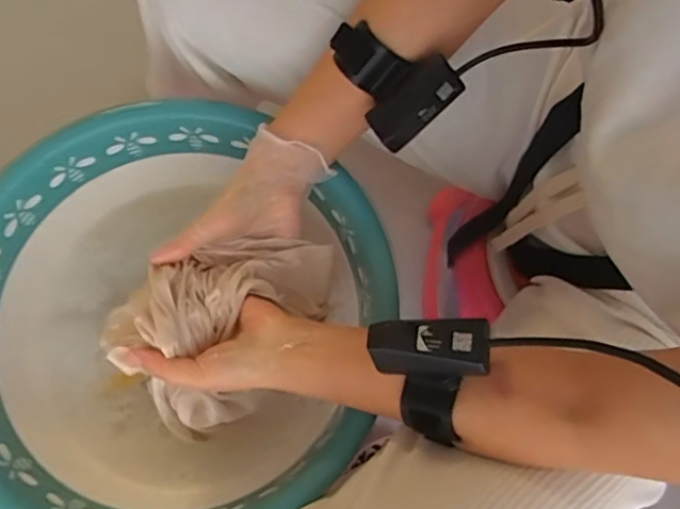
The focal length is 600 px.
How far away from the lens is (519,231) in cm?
49.8

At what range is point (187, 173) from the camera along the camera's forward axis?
1.983 feet

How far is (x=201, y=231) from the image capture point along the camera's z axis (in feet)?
1.51

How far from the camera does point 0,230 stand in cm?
51.5

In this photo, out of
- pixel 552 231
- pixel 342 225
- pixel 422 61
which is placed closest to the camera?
pixel 422 61

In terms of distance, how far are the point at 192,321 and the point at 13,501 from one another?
0.19 metres

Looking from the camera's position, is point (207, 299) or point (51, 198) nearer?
point (207, 299)

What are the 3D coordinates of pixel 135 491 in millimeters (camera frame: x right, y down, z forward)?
(-180, 209, 527)

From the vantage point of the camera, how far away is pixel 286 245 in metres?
0.51

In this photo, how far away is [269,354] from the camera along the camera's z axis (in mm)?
429

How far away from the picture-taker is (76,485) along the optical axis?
52.4 centimetres

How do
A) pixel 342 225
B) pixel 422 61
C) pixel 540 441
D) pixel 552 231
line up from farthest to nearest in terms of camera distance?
pixel 342 225, pixel 552 231, pixel 422 61, pixel 540 441

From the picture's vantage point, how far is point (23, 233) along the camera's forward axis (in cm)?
53.6

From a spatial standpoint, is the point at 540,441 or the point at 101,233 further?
the point at 101,233

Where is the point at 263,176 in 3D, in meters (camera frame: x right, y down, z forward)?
(-0.060, -0.062, 0.472)

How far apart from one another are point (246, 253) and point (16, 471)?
24.7cm

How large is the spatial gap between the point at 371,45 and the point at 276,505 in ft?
1.13

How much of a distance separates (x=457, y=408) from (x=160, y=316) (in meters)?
0.21

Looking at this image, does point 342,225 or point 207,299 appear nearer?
point 207,299

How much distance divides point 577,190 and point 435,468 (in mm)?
223

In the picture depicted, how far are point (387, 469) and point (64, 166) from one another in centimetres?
37.7

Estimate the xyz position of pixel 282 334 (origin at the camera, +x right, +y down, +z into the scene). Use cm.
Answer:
(-4.1, 5.8, 43.1)

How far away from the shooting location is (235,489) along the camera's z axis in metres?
0.52
